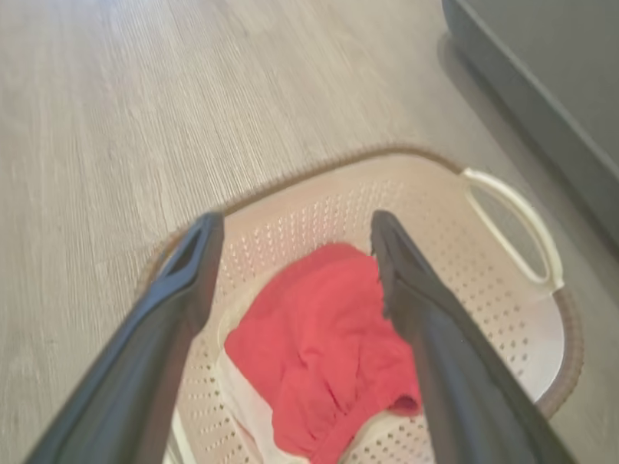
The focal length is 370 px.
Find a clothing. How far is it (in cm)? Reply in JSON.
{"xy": [319, 352], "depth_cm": 35.3}
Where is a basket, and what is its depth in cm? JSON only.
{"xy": [312, 210], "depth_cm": 35.8}
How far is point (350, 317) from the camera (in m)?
0.370
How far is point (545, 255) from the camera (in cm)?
27.5
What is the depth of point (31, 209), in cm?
44.9
